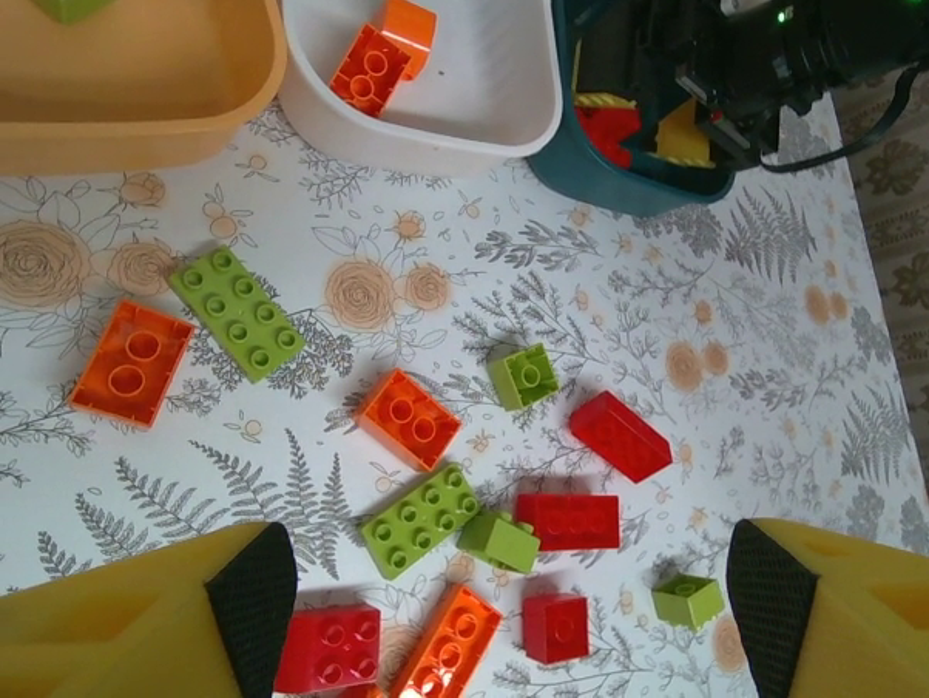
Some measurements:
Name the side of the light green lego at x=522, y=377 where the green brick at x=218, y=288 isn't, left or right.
Right.

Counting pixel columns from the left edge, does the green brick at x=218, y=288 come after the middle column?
No.

